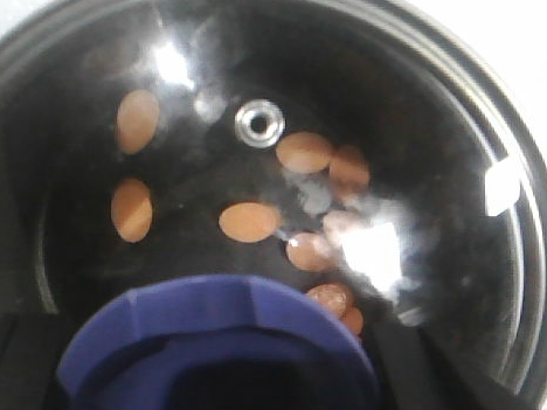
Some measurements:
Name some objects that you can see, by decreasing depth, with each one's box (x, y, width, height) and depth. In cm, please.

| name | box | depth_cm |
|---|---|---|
| orange bean | [342, 307, 21, 28] | 25.2 |
| orange bean | [306, 283, 48, 35] | 25.0 |
| orange bean | [286, 232, 49, 40] | 24.8 |
| orange bean | [323, 210, 45, 40] | 24.6 |
| orange bean | [219, 202, 62, 41] | 24.4 |
| orange bean | [330, 145, 41, 58] | 24.2 |
| orange bean | [111, 179, 42, 64] | 24.1 |
| orange bean | [276, 132, 57, 42] | 24.1 |
| orange bean | [116, 89, 44, 65] | 23.4 |

